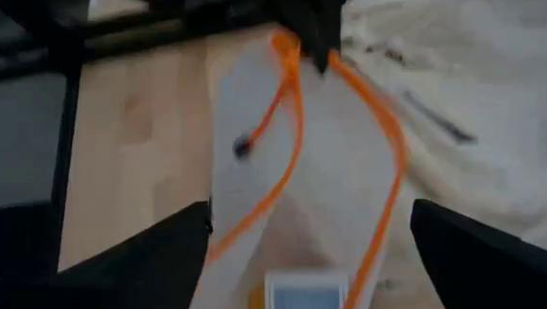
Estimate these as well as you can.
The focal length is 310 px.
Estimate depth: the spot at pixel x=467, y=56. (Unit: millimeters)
383 millimeters

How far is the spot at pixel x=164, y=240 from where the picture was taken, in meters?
0.071 meters

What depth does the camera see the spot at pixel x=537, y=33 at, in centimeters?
35.5 centimeters

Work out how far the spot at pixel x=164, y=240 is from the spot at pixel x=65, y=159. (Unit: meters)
0.451 meters

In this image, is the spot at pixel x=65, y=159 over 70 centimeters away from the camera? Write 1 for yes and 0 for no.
0

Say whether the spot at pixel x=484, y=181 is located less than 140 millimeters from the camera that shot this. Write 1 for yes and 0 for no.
0

